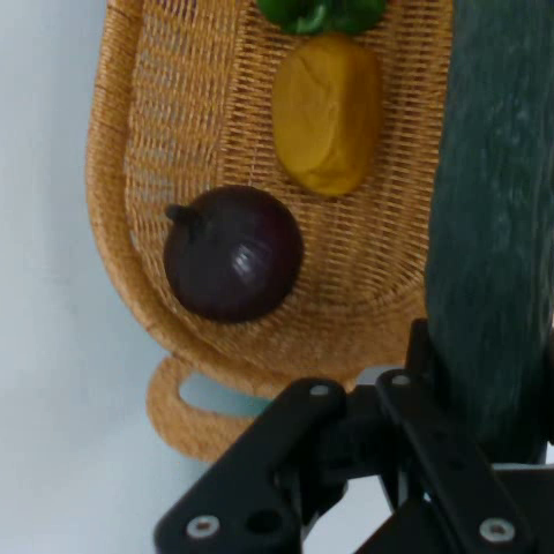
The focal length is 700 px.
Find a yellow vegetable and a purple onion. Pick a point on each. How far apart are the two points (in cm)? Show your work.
Yellow vegetable: pixel (329, 114), depth ≈ 37.7 cm
Purple onion: pixel (232, 254), depth ≈ 37.8 cm
Gap in the image plane ≈ 9.2 cm
Depth gap = 37.8 - 37.7 = 0.1 cm
Distance = sqrt(gap in the image plane^2 + depth gap^2) = sqrt(9.2^2 + 0.1^2) = 9.2 cm
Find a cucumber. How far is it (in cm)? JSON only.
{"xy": [503, 208], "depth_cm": 15.3}
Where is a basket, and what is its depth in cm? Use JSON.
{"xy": [156, 139], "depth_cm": 43.9}
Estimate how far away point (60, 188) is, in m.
0.504
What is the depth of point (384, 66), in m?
0.422
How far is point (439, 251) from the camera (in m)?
0.162
